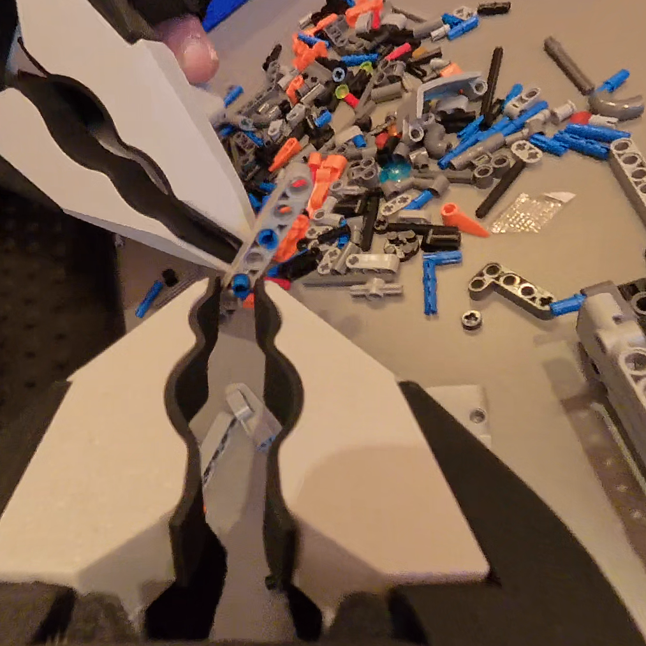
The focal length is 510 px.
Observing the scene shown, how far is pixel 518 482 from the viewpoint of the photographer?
0.268 feet

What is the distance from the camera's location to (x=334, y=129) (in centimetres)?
30.7

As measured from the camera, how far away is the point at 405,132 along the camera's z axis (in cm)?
26.7

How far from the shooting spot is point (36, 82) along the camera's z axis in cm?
15.2

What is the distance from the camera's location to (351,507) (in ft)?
0.239

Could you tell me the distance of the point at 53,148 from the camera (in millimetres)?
152

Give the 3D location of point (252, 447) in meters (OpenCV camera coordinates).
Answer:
(-0.033, 0.055, 0.222)

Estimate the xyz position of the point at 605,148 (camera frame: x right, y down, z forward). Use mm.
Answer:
(110, -70, 234)

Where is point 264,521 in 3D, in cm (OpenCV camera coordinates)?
(-2.5, 7.9, 20.1)

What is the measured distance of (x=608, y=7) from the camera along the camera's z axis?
28.0cm

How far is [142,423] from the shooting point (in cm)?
8.0

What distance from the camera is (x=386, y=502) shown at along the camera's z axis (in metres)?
0.074
